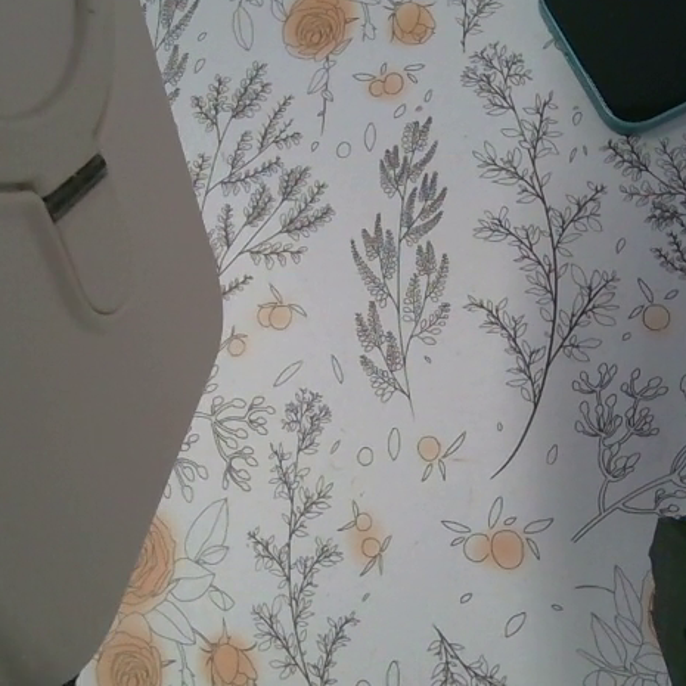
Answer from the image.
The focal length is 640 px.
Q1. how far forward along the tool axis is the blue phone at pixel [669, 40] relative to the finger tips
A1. 17.4 cm

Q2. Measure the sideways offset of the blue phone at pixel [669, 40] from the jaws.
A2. right by 9.9 cm

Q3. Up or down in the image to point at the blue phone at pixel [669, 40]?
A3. up

